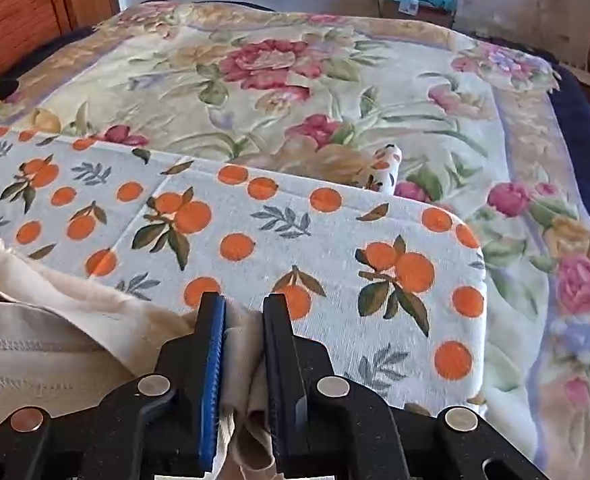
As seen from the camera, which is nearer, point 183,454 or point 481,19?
point 183,454

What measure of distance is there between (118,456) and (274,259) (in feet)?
0.645

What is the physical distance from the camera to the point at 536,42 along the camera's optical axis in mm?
1454

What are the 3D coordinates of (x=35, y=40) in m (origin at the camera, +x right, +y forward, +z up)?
(-0.769, 0.995, 0.591)

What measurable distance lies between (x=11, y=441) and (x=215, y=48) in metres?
1.107

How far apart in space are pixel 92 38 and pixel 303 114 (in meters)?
0.702

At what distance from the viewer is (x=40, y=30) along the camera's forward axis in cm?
99.9

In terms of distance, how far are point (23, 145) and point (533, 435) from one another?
25.07 inches

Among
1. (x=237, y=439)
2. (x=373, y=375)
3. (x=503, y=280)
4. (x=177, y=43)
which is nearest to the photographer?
(x=237, y=439)

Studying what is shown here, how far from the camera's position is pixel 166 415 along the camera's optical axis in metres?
0.076

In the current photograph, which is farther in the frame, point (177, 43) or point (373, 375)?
point (177, 43)

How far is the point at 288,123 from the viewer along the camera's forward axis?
792 millimetres

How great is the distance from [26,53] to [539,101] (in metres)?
1.415

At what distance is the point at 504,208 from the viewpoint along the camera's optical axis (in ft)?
2.137

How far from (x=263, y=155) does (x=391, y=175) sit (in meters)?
0.223

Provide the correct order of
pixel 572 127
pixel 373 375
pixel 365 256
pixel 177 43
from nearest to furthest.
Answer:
1. pixel 373 375
2. pixel 365 256
3. pixel 572 127
4. pixel 177 43

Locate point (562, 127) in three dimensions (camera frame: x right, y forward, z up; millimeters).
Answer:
(622, 809, 237)

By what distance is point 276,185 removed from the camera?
0.970ft

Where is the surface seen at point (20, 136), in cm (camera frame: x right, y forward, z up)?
(-26.3, 33.9, 9.7)

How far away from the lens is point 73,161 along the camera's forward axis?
1.021 feet

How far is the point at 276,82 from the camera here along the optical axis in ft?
2.929

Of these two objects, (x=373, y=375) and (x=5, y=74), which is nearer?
(x=373, y=375)

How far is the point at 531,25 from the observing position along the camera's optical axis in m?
1.413
